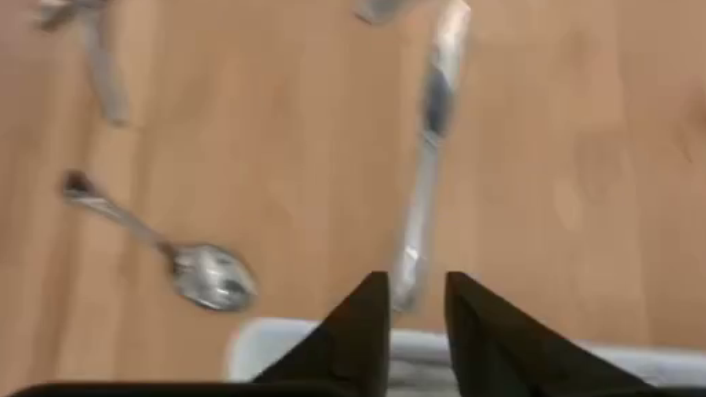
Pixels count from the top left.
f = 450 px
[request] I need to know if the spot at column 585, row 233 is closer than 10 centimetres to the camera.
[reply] no
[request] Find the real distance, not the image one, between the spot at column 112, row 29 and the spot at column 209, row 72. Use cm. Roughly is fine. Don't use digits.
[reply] ten centimetres
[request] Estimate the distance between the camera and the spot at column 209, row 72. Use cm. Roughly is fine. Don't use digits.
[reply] thirty-four centimetres
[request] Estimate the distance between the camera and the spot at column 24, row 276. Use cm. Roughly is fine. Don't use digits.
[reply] thirty-three centimetres
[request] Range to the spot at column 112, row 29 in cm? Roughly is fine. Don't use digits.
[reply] thirty-seven centimetres
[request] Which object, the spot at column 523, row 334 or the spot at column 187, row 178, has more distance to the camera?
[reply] the spot at column 187, row 178
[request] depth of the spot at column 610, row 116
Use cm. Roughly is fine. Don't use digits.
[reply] twenty-seven centimetres
